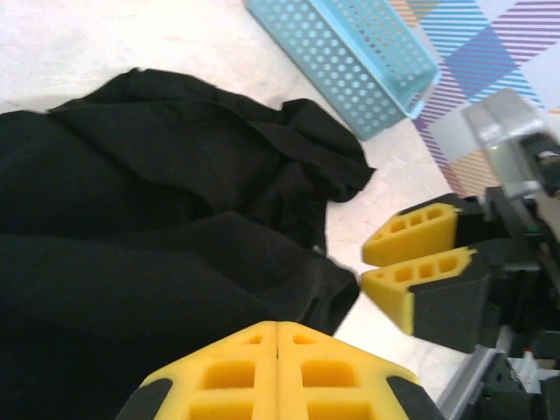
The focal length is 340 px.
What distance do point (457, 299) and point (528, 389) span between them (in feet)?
1.605

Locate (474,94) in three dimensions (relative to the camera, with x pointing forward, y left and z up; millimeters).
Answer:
(614, -361, 211)

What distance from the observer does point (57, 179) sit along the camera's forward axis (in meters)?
0.226

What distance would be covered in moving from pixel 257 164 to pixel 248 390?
305mm

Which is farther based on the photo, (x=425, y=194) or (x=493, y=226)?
(x=425, y=194)

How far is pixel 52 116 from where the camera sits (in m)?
0.236

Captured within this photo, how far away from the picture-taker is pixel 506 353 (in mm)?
184

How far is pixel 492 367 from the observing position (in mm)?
473

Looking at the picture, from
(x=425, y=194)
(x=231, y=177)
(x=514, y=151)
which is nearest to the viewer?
(x=514, y=151)

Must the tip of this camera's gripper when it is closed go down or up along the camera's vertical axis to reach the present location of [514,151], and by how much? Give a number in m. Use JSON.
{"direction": "up", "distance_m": 0.060}

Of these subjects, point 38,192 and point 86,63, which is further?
point 86,63

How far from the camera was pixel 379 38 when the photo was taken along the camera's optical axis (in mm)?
604

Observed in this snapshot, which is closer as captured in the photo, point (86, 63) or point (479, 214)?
point (479, 214)

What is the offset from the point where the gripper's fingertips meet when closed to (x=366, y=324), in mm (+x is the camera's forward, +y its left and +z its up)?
(295, -103, -93)

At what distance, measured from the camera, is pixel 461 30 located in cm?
60.0

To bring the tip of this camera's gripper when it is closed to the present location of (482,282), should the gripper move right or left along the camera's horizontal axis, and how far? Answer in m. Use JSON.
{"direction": "right", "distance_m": 0.095}

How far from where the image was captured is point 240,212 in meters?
0.323

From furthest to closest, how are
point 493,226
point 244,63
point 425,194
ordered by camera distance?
1. point 425,194
2. point 244,63
3. point 493,226

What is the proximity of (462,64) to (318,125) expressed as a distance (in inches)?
14.66

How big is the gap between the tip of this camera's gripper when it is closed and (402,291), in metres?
0.105

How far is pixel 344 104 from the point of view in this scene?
497 mm

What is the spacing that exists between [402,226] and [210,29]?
1.185 feet

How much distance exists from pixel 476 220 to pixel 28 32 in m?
0.392

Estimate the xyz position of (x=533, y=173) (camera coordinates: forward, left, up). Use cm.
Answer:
(14.3, -10.8, 1.6)

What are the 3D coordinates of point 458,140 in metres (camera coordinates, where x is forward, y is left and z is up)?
(0.657, -0.353, 0.136)

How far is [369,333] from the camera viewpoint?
0.386 meters

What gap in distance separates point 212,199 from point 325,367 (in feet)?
0.746
